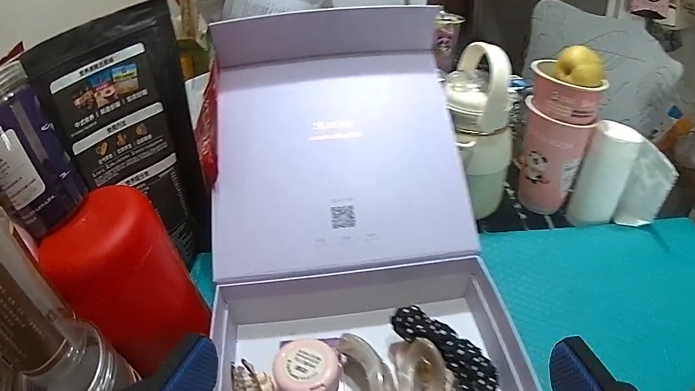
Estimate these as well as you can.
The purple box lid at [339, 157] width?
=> About 217 mm, judging by the image.
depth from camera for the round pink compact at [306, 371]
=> It's 273 mm away.
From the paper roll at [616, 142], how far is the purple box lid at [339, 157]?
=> I get 294 mm.
